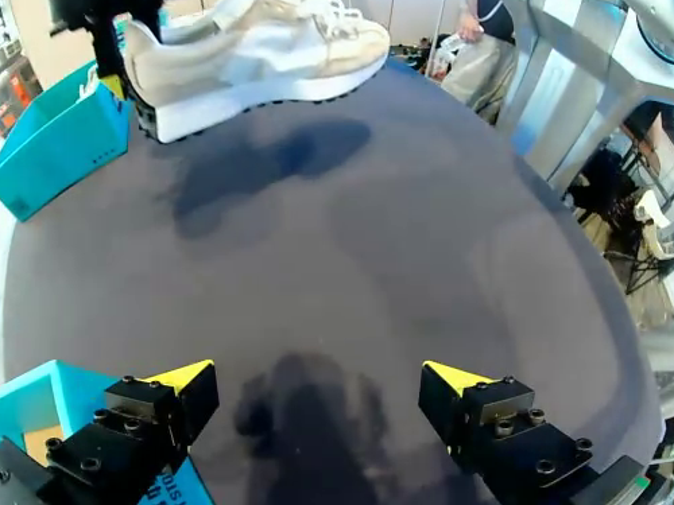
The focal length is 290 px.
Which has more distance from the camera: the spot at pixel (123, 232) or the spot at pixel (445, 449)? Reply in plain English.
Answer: The farther one is the spot at pixel (123, 232).
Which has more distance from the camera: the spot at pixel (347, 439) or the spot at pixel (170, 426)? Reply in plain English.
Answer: The farther one is the spot at pixel (347, 439).
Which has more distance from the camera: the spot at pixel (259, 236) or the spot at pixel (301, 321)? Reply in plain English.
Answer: The farther one is the spot at pixel (259, 236).
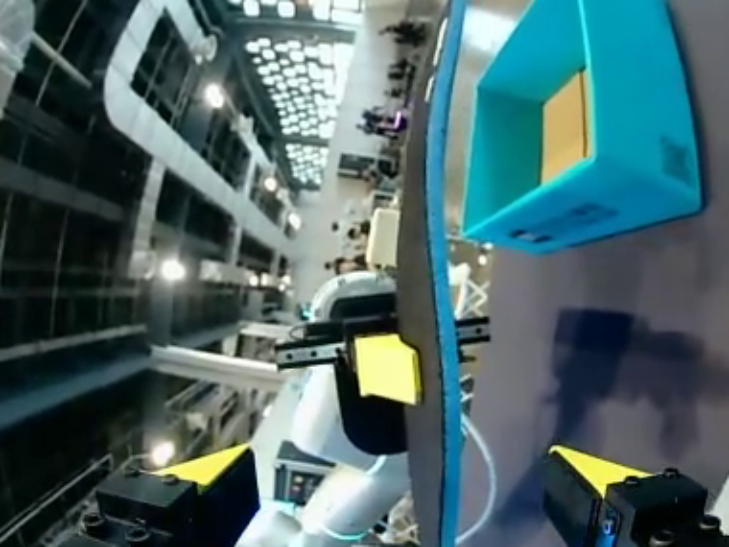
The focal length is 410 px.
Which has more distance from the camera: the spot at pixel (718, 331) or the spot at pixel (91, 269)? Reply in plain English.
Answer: The farther one is the spot at pixel (91, 269).
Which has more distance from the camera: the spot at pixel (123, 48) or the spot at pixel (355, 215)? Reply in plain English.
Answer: The farther one is the spot at pixel (355, 215).
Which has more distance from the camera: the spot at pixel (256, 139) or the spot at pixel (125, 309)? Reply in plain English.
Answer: The farther one is the spot at pixel (256, 139).
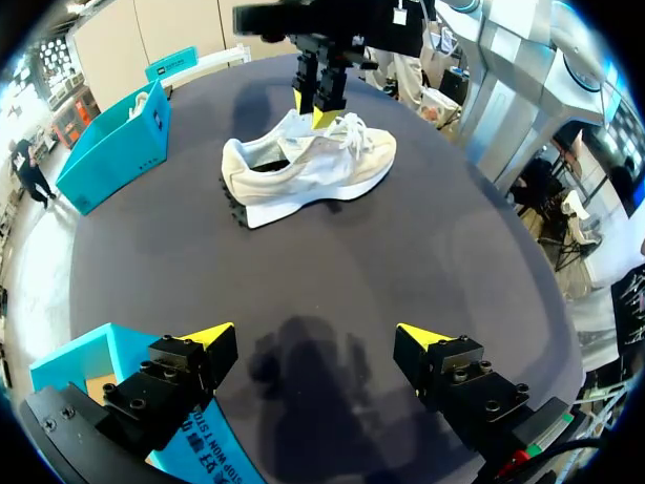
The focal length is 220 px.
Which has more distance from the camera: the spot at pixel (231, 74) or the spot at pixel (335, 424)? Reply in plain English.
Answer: The farther one is the spot at pixel (231, 74).
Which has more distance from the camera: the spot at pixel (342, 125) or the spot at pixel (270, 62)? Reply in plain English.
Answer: The farther one is the spot at pixel (270, 62).
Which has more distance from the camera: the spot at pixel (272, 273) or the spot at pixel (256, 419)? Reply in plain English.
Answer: The farther one is the spot at pixel (272, 273).
